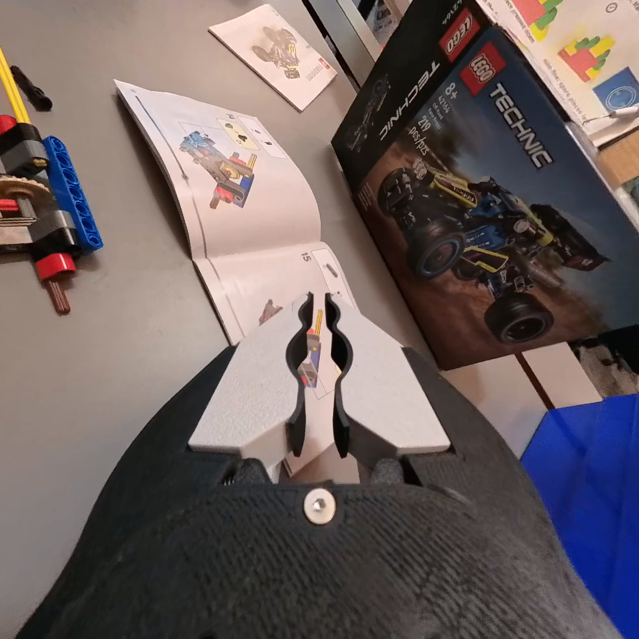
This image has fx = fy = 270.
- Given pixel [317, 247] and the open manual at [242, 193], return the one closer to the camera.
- The open manual at [242, 193]
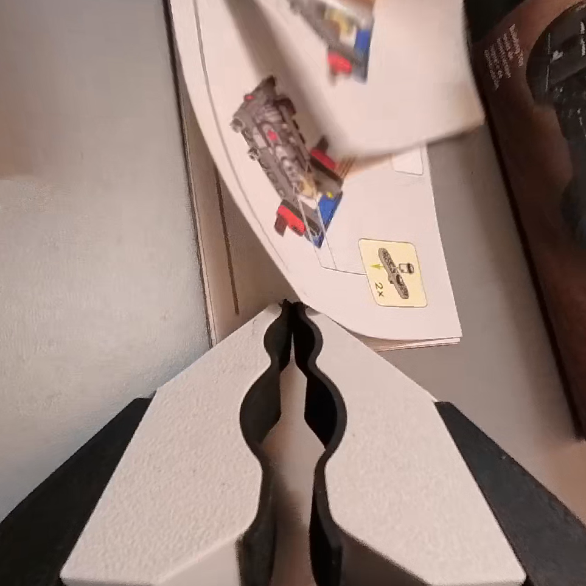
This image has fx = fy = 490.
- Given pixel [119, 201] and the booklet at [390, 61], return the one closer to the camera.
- Pixel [119, 201]
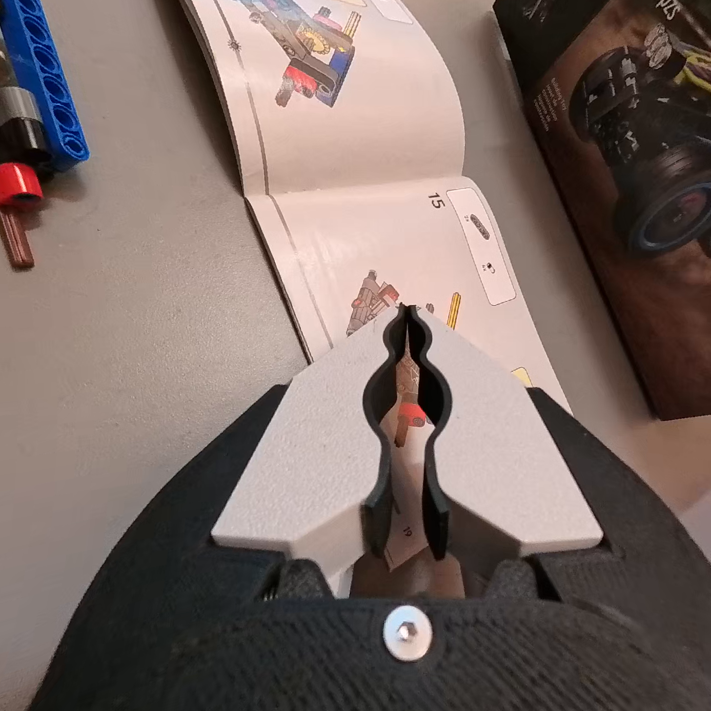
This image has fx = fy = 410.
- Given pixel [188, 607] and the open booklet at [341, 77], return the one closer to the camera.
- Pixel [188, 607]
